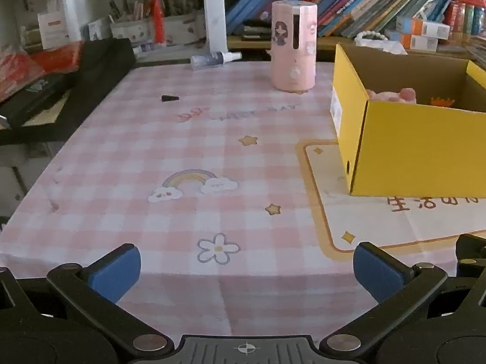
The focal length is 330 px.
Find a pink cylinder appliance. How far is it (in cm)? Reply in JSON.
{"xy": [294, 19], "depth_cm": 52.8}
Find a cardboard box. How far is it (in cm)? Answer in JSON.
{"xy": [474, 147], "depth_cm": 30.9}
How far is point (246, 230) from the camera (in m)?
0.331
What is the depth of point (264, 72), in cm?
70.1
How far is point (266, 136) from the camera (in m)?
0.480
